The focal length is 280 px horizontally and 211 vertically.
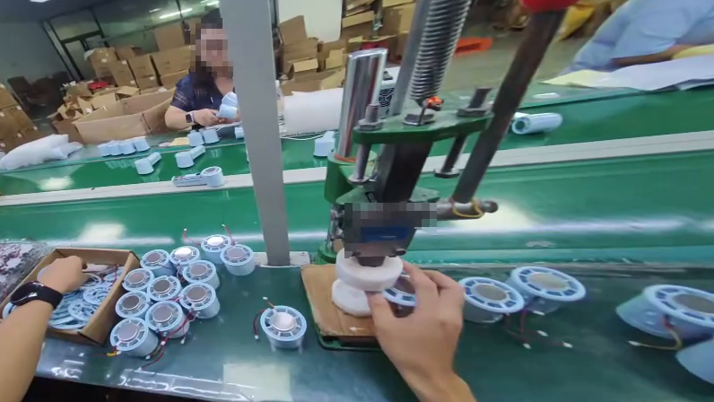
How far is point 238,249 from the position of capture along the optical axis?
1.524 ft

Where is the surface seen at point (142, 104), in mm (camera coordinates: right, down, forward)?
(-1188, -822, 1412)

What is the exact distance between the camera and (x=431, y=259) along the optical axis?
593 mm

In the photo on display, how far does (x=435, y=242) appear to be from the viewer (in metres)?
0.644

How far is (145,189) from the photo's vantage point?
0.711m

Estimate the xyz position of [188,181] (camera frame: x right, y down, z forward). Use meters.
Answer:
(-0.425, -0.078, 0.706)

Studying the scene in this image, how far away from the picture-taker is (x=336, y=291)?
17.10 inches

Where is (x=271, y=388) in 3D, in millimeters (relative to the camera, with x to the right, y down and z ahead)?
(-91, 311, 349)

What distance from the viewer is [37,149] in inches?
33.40

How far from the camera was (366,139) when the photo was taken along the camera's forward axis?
228mm

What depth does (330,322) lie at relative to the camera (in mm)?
411

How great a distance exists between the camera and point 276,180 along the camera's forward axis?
35.2 centimetres

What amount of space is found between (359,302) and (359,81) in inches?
13.58
